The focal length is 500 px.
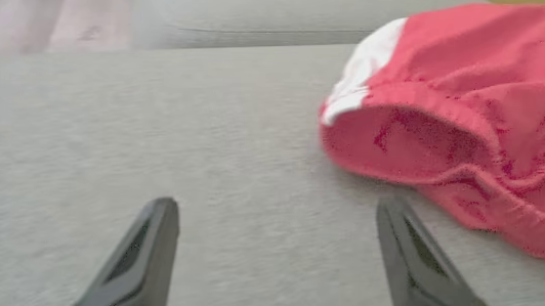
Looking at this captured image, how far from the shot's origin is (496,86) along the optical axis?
236 millimetres

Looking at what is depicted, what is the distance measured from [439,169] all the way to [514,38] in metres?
0.085

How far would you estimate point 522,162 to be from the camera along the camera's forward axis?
23.9cm

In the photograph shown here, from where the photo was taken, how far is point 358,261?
208mm

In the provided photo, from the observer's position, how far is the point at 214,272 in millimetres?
198

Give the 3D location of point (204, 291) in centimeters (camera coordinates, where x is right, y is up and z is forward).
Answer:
(-2.6, -5.3, 19.0)

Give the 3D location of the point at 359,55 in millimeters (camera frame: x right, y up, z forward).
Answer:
(46, 52, 269)

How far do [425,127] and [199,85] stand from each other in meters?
0.163

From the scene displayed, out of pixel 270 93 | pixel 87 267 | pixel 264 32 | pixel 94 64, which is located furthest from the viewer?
pixel 264 32

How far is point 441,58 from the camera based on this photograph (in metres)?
0.247

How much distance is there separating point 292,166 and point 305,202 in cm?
3.0

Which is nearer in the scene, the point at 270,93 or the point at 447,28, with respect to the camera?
the point at 447,28

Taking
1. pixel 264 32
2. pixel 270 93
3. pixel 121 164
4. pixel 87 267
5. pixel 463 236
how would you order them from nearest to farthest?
pixel 87 267
pixel 463 236
pixel 121 164
pixel 270 93
pixel 264 32

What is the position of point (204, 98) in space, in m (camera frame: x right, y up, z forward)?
(-0.044, 0.035, 0.325)

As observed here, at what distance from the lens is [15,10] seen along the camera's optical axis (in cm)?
169.3

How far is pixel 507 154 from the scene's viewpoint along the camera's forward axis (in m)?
0.231

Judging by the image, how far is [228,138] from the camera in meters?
0.281

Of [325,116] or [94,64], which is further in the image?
[94,64]

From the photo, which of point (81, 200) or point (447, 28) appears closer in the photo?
point (81, 200)

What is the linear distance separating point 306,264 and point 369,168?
0.062 m

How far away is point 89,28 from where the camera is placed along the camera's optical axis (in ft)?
5.224

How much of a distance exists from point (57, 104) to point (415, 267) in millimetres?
277

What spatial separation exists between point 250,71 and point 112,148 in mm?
142
